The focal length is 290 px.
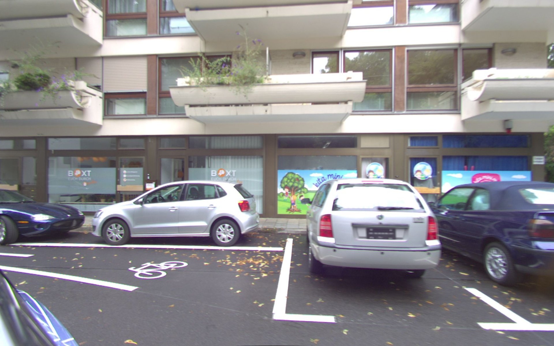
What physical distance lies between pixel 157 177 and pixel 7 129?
19.5 ft

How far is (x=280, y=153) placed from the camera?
9608 millimetres

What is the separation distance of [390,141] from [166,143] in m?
8.09

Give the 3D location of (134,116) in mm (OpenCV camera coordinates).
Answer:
(-4852, -1907, 10135)

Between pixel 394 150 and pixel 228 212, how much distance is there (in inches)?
236

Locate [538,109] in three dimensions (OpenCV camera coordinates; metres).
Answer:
(7.02, -1.60, 7.61)

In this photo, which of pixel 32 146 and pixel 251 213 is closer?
pixel 251 213

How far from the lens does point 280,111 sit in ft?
26.8

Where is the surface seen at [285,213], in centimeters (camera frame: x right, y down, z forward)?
(43, 135, 963)

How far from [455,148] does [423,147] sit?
98 centimetres

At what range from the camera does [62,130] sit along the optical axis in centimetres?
1029

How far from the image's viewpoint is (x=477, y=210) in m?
4.65

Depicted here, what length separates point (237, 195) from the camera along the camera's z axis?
6.36 metres

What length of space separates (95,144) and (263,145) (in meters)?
8.16

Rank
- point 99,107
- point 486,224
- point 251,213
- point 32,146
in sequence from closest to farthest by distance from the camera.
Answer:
point 486,224, point 251,213, point 99,107, point 32,146

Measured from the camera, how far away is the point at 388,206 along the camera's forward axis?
3.50m

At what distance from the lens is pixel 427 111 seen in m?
9.23

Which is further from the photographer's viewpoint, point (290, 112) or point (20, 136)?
point (20, 136)

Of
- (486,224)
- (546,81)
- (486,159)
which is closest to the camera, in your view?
(486,224)

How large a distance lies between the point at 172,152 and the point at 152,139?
2.79 feet

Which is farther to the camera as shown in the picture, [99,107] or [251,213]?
[99,107]

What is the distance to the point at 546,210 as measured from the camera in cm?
349

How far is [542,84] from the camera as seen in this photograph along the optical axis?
23.7 feet
